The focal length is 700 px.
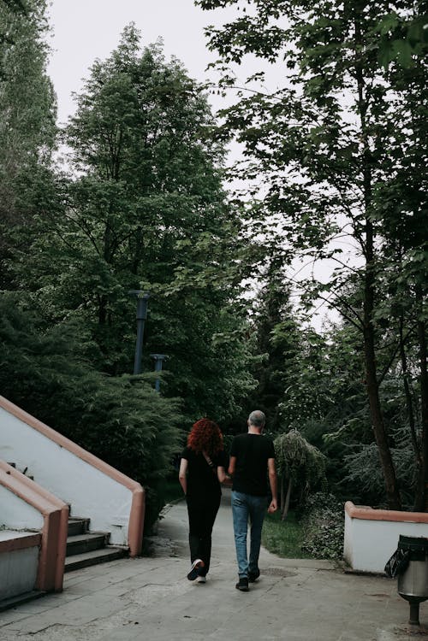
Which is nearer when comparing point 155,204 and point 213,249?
point 213,249

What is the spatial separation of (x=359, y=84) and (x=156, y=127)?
616 inches

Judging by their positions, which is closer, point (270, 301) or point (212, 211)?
point (270, 301)

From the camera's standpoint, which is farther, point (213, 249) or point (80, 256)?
point (80, 256)

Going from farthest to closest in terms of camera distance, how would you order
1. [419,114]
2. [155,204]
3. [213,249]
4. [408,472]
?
[155,204] > [408,472] > [213,249] > [419,114]

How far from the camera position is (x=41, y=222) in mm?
23797

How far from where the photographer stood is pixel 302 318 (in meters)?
11.7

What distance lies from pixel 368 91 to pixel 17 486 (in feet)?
23.8

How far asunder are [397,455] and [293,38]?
12011 millimetres

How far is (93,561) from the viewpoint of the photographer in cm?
901

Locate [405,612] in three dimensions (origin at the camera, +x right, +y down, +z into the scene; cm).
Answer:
(191, 292, 703)

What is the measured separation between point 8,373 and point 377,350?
264 inches

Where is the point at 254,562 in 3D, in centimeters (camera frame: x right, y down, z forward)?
(47, 279, 808)

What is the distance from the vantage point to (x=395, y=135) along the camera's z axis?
31.9 feet

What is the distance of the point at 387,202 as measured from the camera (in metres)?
8.66

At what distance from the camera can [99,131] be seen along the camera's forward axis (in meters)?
24.7

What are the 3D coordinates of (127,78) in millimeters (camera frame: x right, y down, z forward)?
(-2994, -8362, 24250)

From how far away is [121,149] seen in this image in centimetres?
2494

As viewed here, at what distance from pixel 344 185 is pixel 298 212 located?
2.62 feet

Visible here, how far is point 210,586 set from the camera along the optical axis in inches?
304

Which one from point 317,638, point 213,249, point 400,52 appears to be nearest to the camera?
point 400,52

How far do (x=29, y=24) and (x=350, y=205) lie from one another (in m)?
29.4

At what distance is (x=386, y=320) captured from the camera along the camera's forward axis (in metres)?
9.64
